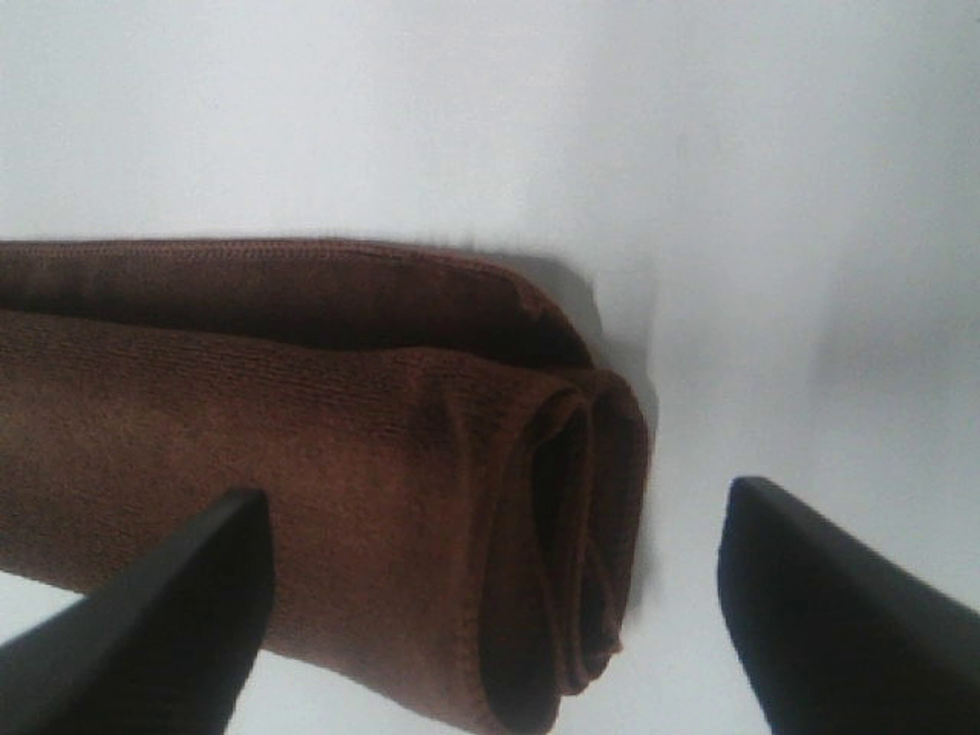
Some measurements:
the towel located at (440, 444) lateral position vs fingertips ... 0.009 meters to the left
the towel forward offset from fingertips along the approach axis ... 0.032 meters
